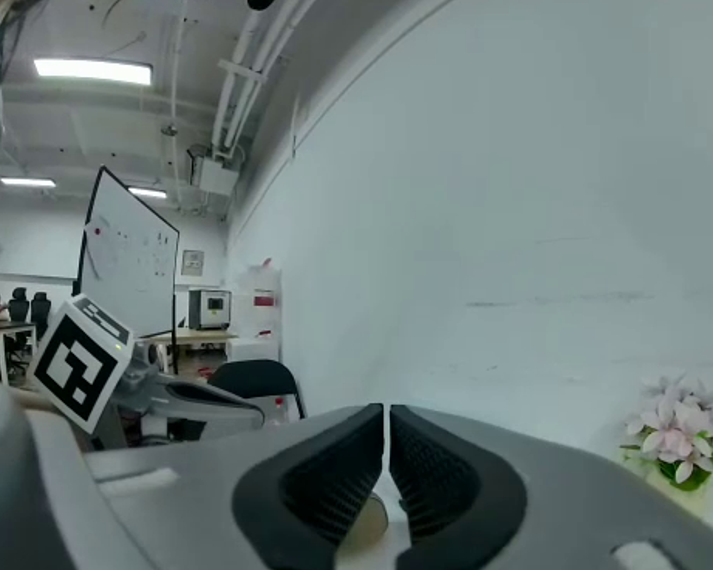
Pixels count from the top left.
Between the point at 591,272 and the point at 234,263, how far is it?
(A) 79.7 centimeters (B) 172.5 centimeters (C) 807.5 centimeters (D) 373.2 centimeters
D

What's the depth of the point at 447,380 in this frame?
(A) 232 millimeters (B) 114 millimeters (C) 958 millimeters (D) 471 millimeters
D

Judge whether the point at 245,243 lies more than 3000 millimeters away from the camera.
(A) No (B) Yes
A

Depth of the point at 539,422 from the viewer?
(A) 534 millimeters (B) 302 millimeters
B

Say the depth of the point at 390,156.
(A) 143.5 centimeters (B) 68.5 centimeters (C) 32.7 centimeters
B

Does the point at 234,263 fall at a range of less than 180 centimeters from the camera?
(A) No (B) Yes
A

